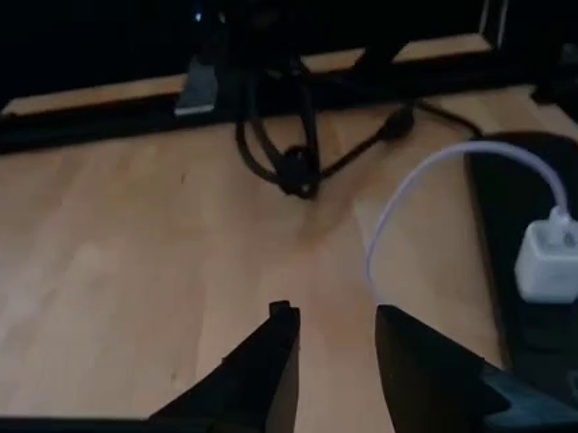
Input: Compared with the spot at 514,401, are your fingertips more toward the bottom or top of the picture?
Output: top
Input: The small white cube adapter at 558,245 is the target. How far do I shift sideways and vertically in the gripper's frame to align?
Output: right by 14.8cm / down by 3.3cm
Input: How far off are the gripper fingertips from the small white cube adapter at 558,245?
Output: 21.2cm
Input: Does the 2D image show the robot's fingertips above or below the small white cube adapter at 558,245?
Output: below
